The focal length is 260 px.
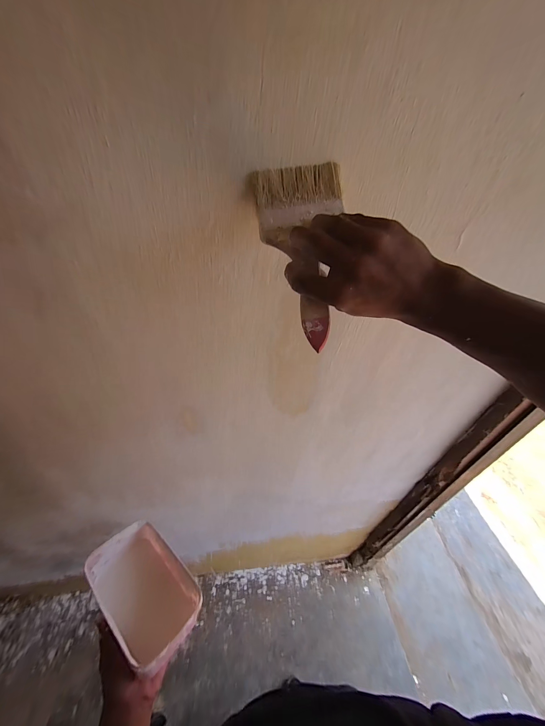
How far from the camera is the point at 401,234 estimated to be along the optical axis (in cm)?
20.6

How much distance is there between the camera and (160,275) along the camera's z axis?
0.331 metres

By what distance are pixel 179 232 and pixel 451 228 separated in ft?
1.127

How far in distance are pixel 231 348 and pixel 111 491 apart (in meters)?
0.526

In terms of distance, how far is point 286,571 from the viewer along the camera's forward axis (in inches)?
47.67

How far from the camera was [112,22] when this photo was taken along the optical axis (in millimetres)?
203

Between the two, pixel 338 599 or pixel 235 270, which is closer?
pixel 235 270

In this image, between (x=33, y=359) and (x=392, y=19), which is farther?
(x=33, y=359)

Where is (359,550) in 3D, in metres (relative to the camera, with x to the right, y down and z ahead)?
(0.406, 0.880, 1.200)

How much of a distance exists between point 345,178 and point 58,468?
761 mm

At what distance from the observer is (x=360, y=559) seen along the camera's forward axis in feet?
4.092

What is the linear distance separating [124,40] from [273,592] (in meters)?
1.610

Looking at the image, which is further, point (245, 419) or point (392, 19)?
point (245, 419)

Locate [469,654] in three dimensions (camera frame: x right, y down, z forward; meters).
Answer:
(0.839, 1.243, 1.091)

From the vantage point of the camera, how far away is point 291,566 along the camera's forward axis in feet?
4.022

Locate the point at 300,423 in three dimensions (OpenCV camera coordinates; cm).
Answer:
(6.0, 13.1, 55.5)

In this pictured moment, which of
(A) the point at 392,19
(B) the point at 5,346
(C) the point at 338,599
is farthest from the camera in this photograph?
(C) the point at 338,599

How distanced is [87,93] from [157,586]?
0.662 meters

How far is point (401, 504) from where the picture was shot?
3.022 feet

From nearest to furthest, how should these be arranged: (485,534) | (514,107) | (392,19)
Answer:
1. (392,19)
2. (514,107)
3. (485,534)

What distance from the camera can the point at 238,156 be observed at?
264mm

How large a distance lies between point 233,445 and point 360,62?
0.602 metres

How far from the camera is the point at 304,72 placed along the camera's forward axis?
0.232m
